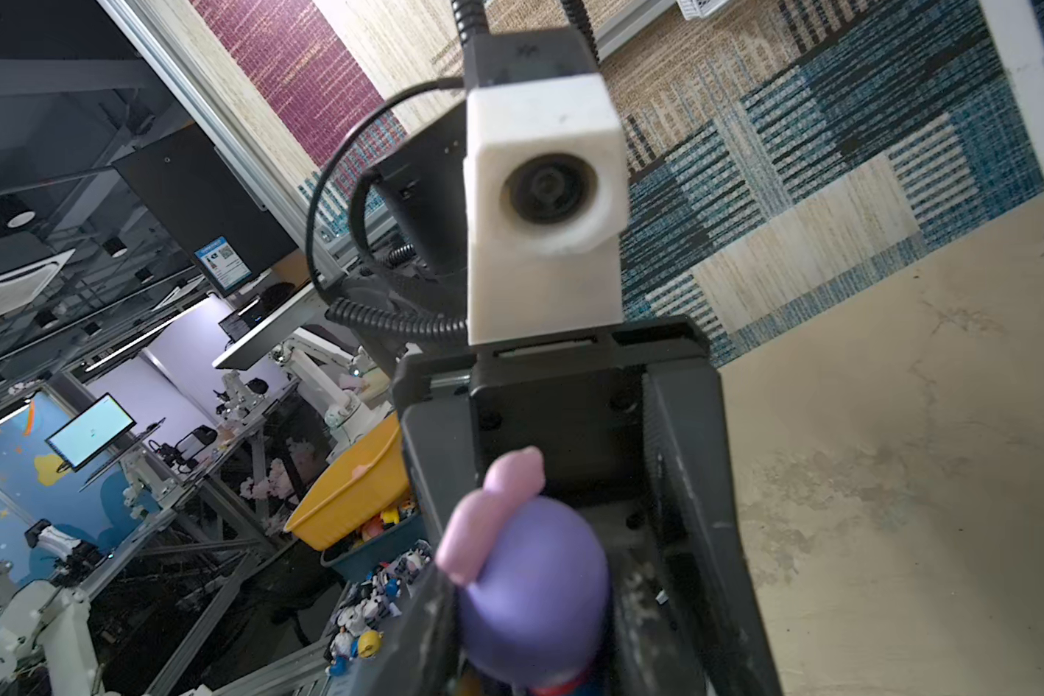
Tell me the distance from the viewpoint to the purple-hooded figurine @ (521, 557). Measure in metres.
0.082

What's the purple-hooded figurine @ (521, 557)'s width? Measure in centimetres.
2.5

